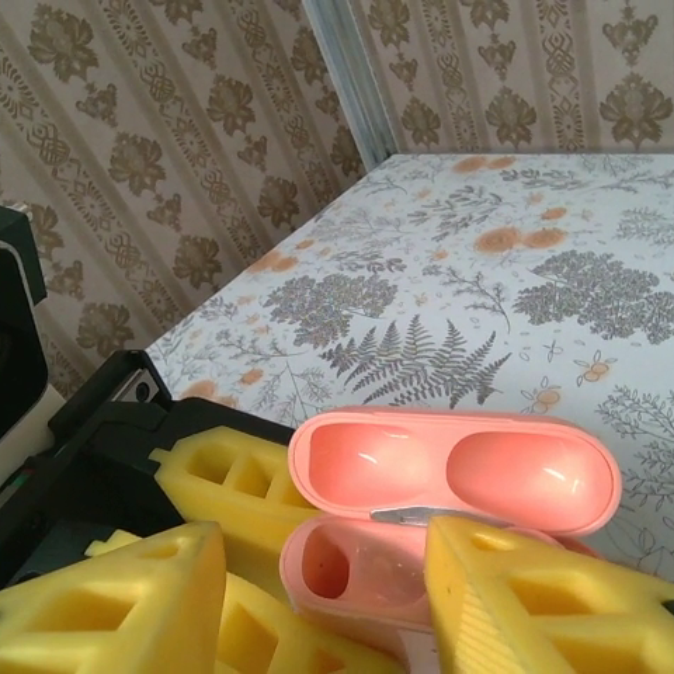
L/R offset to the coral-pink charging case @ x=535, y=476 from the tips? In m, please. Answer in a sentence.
The side offset from the fingertips to the coral-pink charging case @ x=535, y=476 works out to 0.037 m to the right.
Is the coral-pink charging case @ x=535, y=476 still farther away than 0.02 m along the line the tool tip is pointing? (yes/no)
no
